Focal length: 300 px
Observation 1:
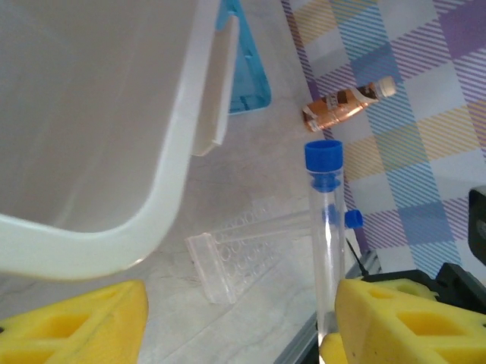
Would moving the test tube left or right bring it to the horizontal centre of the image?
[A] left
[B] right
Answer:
A
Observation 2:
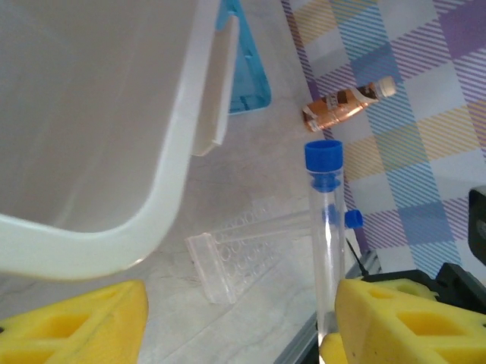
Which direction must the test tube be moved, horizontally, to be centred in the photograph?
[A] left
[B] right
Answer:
A
